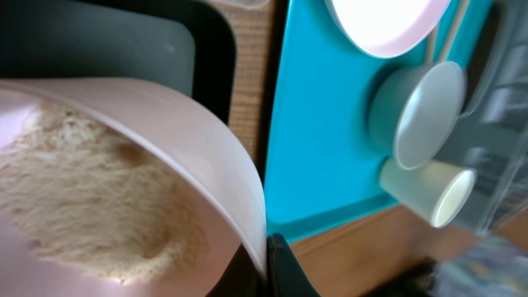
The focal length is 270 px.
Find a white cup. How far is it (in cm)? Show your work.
Pixel: (431, 188)
Edges: (419, 216), (431, 161)
Apparent size = sqrt((431 - 419)^2 + (216 - 161)^2) = 56 px
Physical size ≈ 6.8 cm
Distance from the camera = focal length * physical size / apparent size = 270 * 6.8 / 56 = 32.8 cm
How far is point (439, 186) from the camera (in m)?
0.298
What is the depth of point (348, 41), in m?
0.245
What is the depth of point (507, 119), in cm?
35.0
